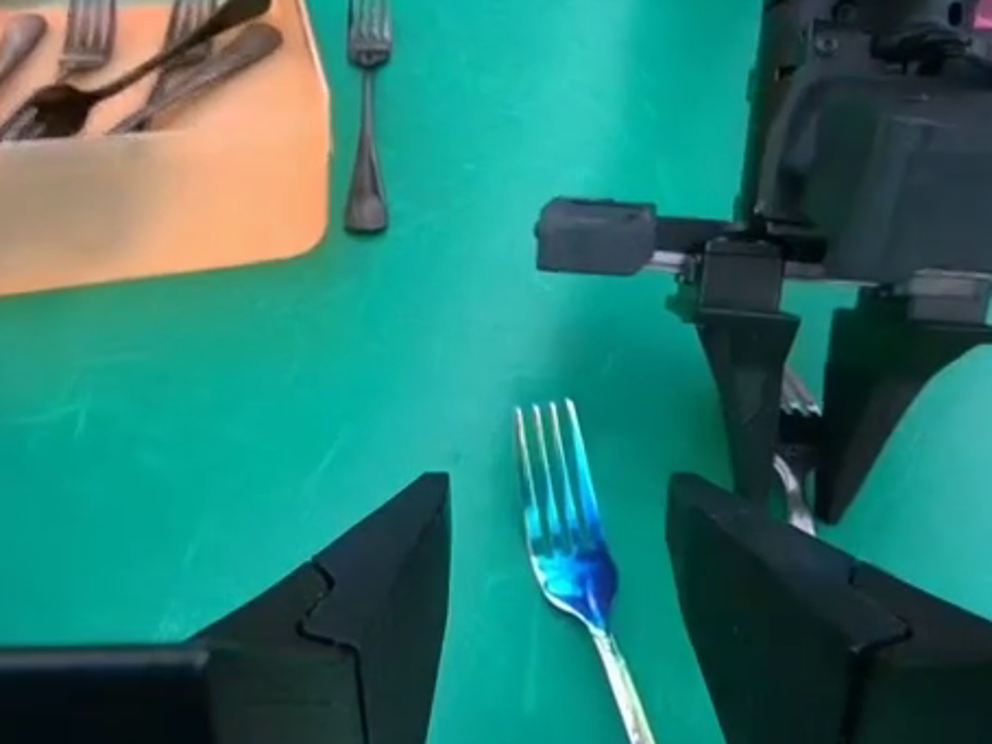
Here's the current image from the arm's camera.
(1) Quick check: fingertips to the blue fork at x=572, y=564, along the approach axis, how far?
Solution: Approximately 9.0 cm.
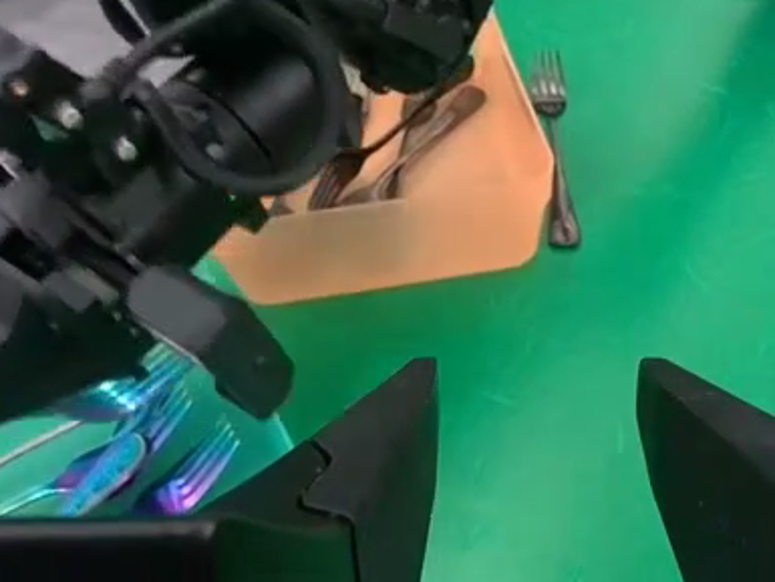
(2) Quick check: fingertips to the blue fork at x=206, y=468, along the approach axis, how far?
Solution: Approximately 13.9 cm.
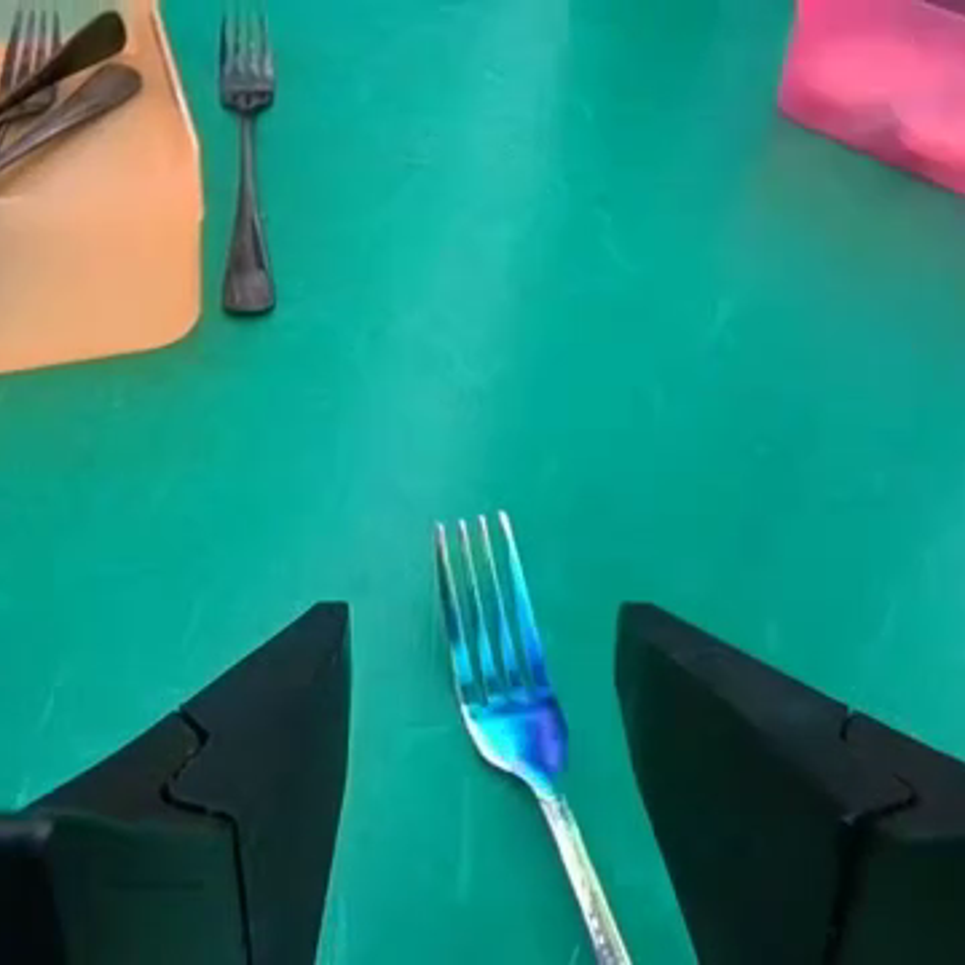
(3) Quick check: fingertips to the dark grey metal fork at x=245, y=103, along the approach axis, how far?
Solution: Approximately 32.9 cm.
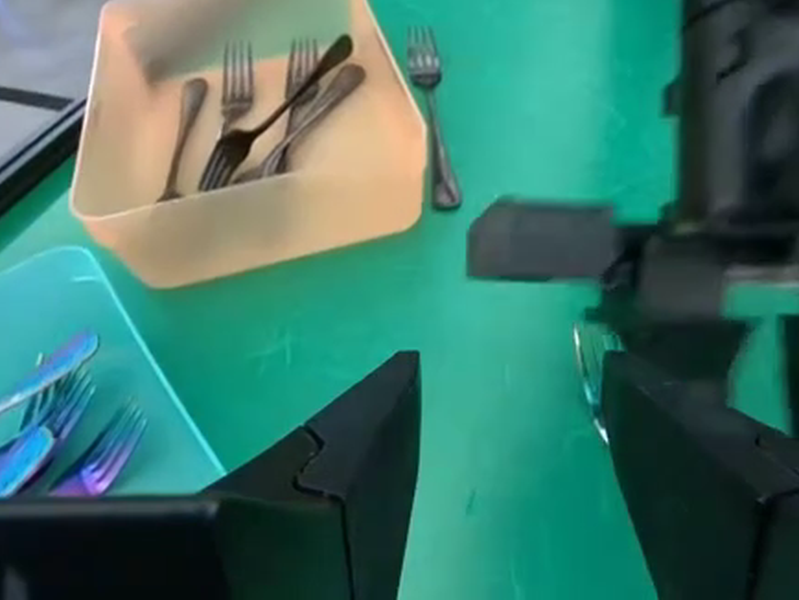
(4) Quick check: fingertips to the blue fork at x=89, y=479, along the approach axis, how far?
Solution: Approximately 11.4 cm.
